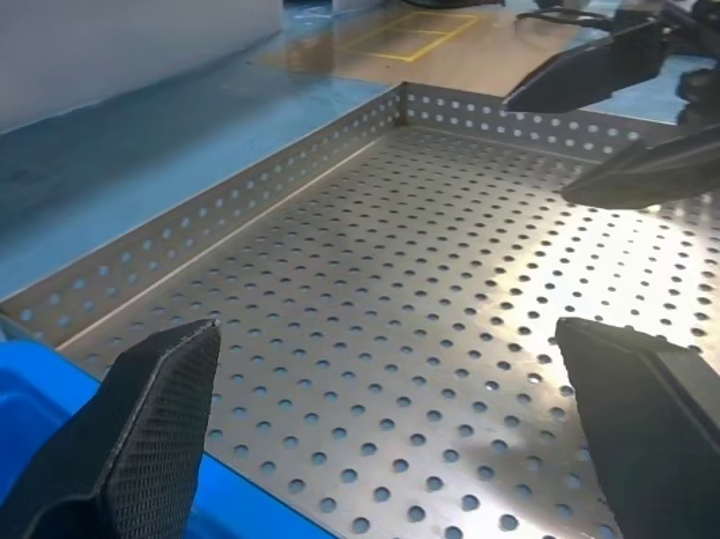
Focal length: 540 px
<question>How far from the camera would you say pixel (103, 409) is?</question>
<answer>0.068 m</answer>
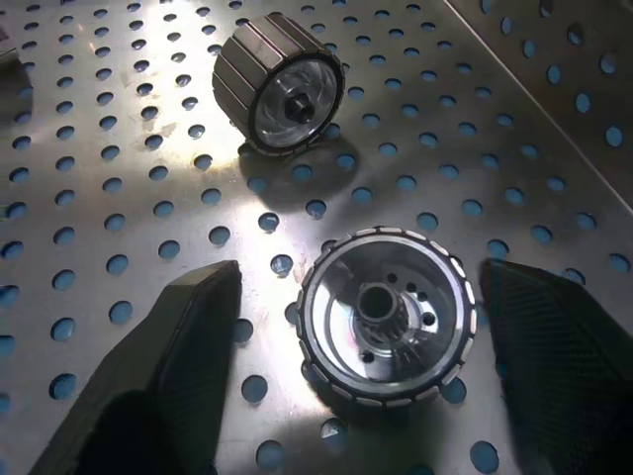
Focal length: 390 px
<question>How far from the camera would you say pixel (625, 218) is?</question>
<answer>0.114 m</answer>
